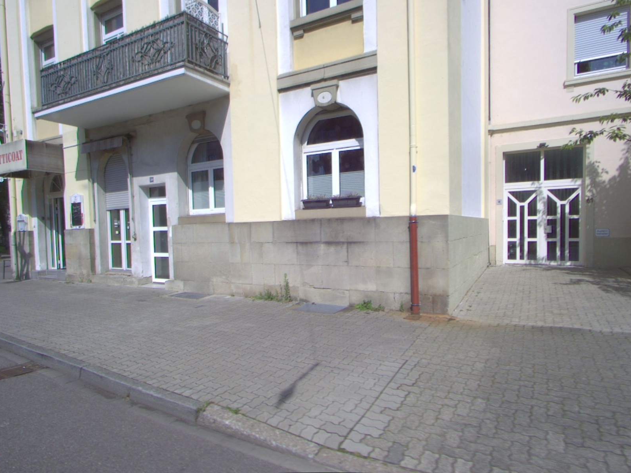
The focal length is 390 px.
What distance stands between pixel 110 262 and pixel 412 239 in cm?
892

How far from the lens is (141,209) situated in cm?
1003

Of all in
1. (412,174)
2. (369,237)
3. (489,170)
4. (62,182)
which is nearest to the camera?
(412,174)

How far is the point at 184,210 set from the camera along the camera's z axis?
30.9 feet

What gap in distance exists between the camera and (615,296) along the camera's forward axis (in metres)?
6.63

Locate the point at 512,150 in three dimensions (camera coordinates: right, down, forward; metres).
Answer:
(5.60, -2.34, 10.93)

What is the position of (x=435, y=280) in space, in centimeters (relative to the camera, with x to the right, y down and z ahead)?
(192, 68, 612)

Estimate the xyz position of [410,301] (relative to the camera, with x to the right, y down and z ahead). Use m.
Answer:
(1.57, 1.03, 6.32)

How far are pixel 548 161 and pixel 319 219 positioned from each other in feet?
24.4

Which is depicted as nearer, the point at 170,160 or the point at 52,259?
the point at 170,160

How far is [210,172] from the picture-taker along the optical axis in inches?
363

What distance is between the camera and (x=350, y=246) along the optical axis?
689 cm

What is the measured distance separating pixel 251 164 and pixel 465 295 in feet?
16.1

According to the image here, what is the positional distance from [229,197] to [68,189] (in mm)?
6185

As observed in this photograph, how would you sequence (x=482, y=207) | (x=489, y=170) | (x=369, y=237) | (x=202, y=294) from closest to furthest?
(x=369, y=237), (x=202, y=294), (x=482, y=207), (x=489, y=170)

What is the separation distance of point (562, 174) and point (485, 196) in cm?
230

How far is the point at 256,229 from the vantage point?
25.9 feet

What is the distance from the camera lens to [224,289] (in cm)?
841

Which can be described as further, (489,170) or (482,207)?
(489,170)

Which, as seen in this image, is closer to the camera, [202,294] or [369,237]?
[369,237]

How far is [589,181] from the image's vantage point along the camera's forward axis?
32.9ft

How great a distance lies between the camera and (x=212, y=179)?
30.1 feet

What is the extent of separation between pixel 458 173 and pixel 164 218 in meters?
7.72
